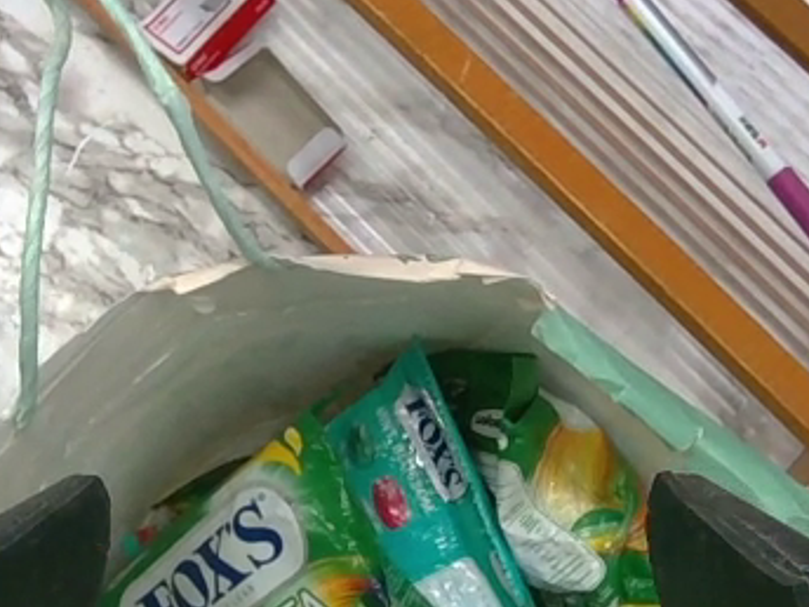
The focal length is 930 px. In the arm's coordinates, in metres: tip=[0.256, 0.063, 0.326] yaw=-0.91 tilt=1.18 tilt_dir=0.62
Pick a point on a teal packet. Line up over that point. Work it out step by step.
Teal packet: at (412, 476)
Where the gripper would land: (342, 572)
Gap right in the picture ≈ 0.025 m
Gap up in the picture ≈ 0.035 m
Picture right, in the arm's axes = (cos(yaw), sin(yaw)) = (cos(-0.91), sin(-0.91)) = (0.614, -0.790)
Picture up, in the arm's axes = (-sin(yaw), cos(yaw)) = (0.790, 0.614)
Move = gap right × picture right + gap up × picture up = 0.025 × (0.614, -0.790) + 0.035 × (0.790, 0.614) = (0.043, 0.002) m
Target = tip + move = (0.256, 0.063) + (0.043, 0.002) = (0.299, 0.065) m
Length of the move = √(0.043² + 0.002²) = 0.043 m
Lined up before moving (within 0.02 m)? 0.043 ≥ 0.02, so no
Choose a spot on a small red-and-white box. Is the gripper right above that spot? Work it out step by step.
Small red-and-white box: at (198, 24)
Where the gripper would land: (342, 572)
Gap right in the picture ≈ -0.076 m
Gap up in the picture ≈ 0.301 m
Picture right, in the arm's axes = (cos(yaw), sin(yaw)) = (cos(-0.91), sin(-0.91)) = (0.614, -0.790)
Picture up, in the arm's axes = (-sin(yaw), cos(yaw)) = (0.790, 0.614)
Move = gap right × picture right + gap up × picture up = -0.076 × (0.614, -0.790) + 0.301 × (0.790, 0.614) = (0.191, 0.245) m
Target = tip + move = (0.256, 0.063) + (0.191, 0.245) = (0.447, 0.308) m
Length of the move = √(0.191² + 0.245²) = 0.311 m
Lined up (within 0.02 m)? 0.311 ≥ 0.02, so no
